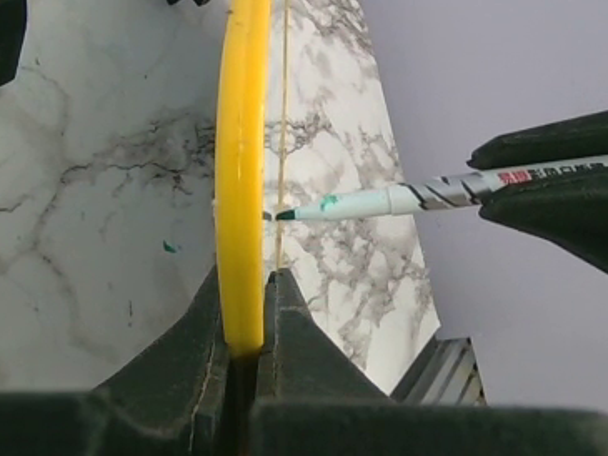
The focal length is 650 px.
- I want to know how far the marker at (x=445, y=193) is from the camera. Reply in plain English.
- The estimated depth of the marker at (x=445, y=193) from the camera is 19.3 cm.
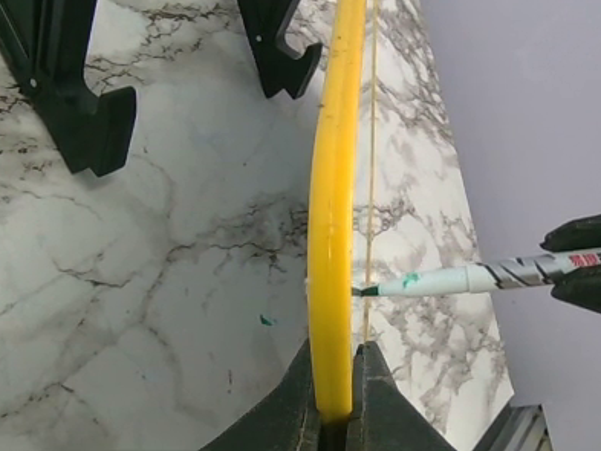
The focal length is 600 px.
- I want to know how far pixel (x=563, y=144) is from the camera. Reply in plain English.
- The estimated depth of pixel (x=563, y=144) from the camera is 60.0 cm.
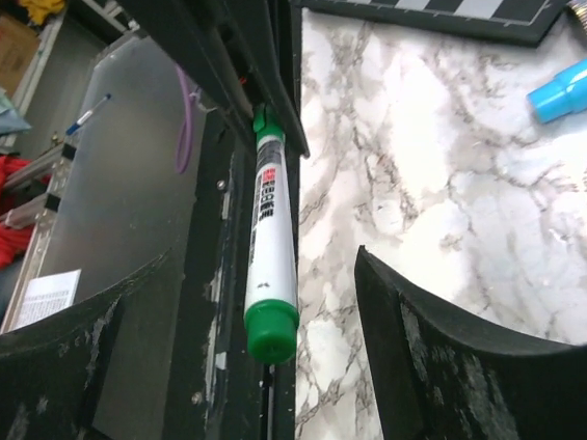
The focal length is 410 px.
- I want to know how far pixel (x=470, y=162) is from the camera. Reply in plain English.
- The estimated depth of pixel (x=470, y=162) from the camera is 33.2 cm.
